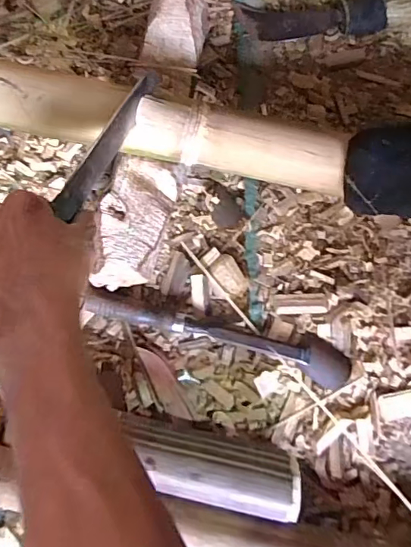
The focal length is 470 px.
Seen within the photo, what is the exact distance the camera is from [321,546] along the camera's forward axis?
506 mm

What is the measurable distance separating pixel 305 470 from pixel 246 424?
0.070 metres

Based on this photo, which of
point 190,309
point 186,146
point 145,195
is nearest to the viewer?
point 186,146

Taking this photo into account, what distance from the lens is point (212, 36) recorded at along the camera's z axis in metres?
0.532

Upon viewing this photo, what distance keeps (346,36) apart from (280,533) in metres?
0.526

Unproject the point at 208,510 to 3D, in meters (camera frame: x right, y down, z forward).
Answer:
(-0.002, 0.201, 0.499)

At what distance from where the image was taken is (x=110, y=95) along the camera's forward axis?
422 mm

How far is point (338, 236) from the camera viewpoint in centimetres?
55.0

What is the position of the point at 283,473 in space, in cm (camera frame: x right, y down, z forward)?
(6.7, 16.6, 49.3)

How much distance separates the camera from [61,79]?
1.357 feet

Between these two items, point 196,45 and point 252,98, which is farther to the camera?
point 252,98

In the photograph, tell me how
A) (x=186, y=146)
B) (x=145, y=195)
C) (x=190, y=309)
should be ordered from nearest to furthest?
(x=186, y=146), (x=145, y=195), (x=190, y=309)

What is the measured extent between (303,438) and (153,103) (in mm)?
372

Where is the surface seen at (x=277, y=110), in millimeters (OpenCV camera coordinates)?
(86, -200, 537)

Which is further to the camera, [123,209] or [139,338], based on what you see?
[139,338]

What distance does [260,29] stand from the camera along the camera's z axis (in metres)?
0.520

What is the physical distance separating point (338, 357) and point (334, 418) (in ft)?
0.190

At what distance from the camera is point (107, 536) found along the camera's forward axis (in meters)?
0.231

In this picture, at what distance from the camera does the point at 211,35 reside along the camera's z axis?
20.91 inches

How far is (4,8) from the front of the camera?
505mm

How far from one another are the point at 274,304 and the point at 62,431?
1.064ft

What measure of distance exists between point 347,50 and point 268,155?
0.215 metres
